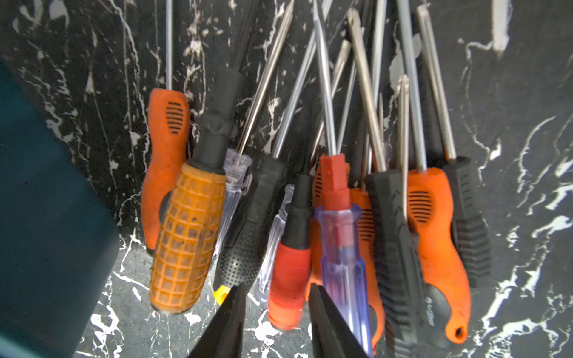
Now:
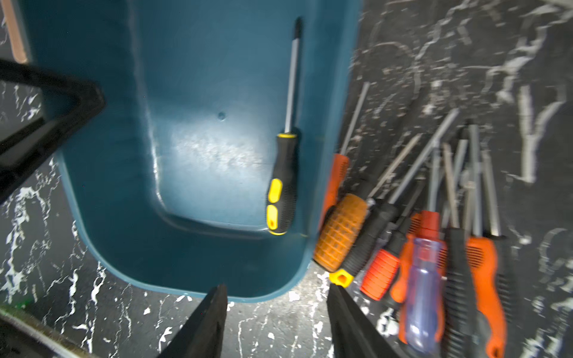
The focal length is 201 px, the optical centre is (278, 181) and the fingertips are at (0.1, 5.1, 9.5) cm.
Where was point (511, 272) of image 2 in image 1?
[475, 211]
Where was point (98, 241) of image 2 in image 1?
out of view
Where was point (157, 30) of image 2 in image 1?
out of view
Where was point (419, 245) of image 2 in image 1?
[327, 222]
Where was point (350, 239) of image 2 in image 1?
[194, 251]
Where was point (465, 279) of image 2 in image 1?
[402, 257]
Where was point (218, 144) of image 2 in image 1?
out of view
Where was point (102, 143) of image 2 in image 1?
out of view
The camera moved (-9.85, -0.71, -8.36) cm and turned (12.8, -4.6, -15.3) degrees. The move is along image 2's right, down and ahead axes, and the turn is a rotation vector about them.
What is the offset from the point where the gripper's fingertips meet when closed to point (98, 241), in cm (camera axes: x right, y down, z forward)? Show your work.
Same point in image 1: out of view, so can't triangulate
Depth by eye: about 15.7 cm
Right of the camera: about -14.2 cm
Down from the camera: about 4.4 cm
Offset = (right, down, depth) - fingertips = (-14.2, 4.4, 15.7) - (0.1, 5.1, 9.5) = (-14.3, -0.7, 6.2) cm
Between the fingers? no
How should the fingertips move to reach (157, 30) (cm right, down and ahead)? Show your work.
Same point in image 1: out of view, so can't triangulate
Depth by eye: about 17.1 cm
Right of the camera: about -10.4 cm
Down from the camera: about -12.0 cm
Offset = (right, down, depth) - fingertips = (-10.4, -12.0, 17.1) - (0.1, 5.1, 9.5) = (-10.5, -17.1, 7.6) cm
Between the fingers? no
